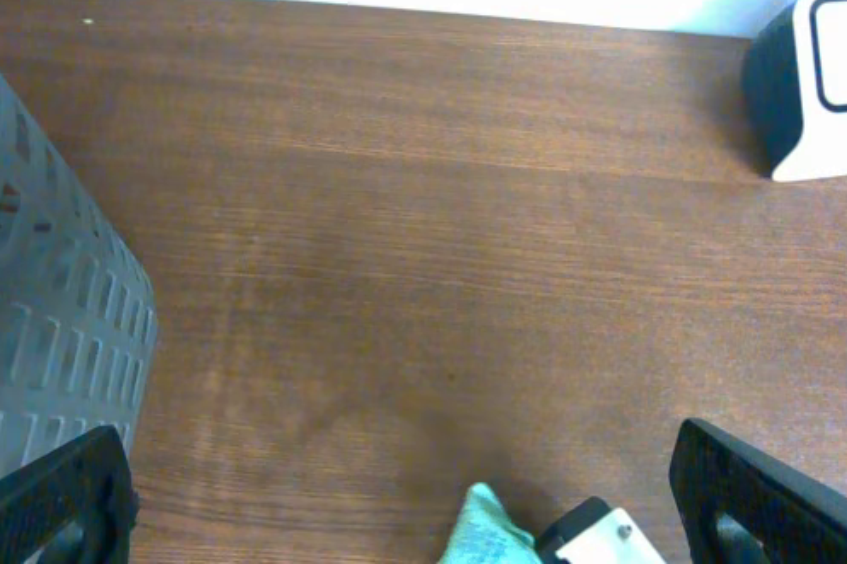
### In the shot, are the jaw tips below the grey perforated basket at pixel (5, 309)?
Yes.

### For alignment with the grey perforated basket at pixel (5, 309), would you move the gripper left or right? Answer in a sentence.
I'm going with left.

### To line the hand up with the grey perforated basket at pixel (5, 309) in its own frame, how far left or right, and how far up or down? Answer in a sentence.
Shift 140 mm left and 29 mm down.

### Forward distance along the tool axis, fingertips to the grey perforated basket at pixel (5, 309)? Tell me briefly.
95 mm.

